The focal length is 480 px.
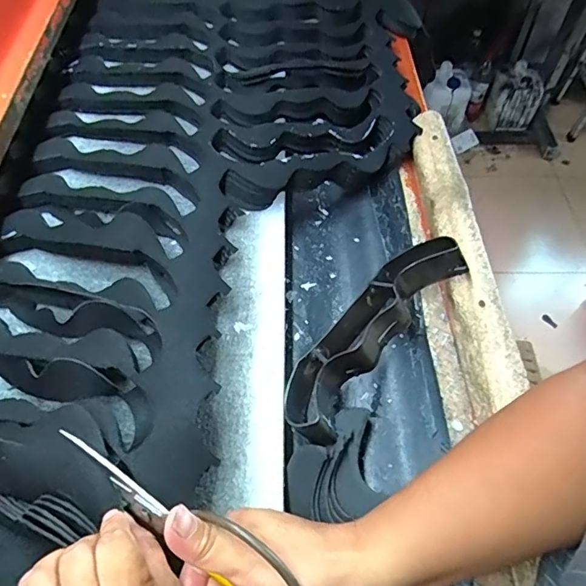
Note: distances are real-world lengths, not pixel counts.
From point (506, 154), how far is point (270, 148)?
5.683 ft

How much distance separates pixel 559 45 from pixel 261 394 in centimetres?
193.6

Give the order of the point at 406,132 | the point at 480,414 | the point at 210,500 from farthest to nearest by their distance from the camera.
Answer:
the point at 406,132, the point at 480,414, the point at 210,500

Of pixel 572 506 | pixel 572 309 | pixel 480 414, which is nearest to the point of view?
pixel 572 506

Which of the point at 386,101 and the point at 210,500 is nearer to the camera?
the point at 210,500

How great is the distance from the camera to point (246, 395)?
0.422 meters

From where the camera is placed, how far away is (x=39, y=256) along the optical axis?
0.502 metres

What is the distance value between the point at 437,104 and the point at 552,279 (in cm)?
79.9

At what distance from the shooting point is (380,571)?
269 mm

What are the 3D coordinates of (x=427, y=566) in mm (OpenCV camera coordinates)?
(77, 156, 273)

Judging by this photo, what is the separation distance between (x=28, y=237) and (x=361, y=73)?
0.465 metres

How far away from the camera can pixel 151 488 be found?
0.339 m

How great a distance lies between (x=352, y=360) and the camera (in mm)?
428

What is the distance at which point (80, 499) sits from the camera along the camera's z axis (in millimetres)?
325

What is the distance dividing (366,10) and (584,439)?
0.685 meters

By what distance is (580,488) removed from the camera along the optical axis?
0.916 ft

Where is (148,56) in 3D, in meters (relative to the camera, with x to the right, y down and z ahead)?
(-0.201, -0.330, 0.665)

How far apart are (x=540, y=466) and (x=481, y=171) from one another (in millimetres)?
1937

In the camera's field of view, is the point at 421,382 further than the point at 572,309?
No

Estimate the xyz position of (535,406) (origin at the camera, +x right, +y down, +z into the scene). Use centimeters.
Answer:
(15.4, 7.2, 30.2)

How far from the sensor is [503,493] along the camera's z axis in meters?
0.279

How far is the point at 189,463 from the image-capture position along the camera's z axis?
351mm

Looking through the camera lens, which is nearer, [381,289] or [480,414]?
[480,414]
